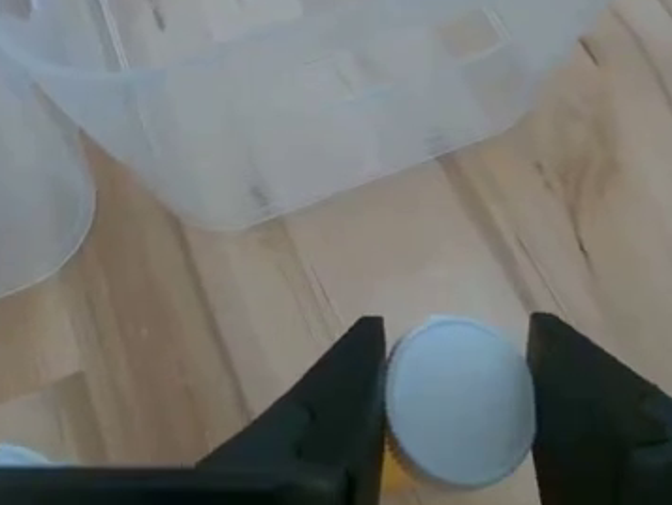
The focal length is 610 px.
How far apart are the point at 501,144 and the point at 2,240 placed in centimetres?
14.7

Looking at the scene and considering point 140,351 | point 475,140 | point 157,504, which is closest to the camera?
point 157,504

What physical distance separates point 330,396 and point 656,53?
0.181 m

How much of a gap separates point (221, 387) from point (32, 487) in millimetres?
122

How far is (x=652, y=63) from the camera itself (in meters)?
0.193

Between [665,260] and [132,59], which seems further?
[132,59]

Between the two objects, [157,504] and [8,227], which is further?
[8,227]

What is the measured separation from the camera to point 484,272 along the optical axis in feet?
0.550

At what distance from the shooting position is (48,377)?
0.160m

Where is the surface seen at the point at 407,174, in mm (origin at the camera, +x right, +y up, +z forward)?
(21, 23, 179)

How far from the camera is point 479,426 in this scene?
90 mm

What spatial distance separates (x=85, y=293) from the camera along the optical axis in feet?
0.550

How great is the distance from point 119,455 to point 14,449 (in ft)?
0.081

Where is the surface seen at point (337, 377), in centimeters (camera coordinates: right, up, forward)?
(0.0, -1.6, 8.0)

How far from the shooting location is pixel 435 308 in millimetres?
164

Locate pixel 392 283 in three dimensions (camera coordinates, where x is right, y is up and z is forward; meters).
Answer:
(0.016, -0.008, 0.167)

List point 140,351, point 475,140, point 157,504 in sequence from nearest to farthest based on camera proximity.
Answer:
point 157,504
point 140,351
point 475,140

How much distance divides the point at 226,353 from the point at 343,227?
4.7 cm

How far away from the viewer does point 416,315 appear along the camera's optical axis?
0.164m

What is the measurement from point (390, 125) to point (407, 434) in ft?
0.381

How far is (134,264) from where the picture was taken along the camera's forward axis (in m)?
0.170

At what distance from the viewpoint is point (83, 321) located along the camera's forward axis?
16.5cm
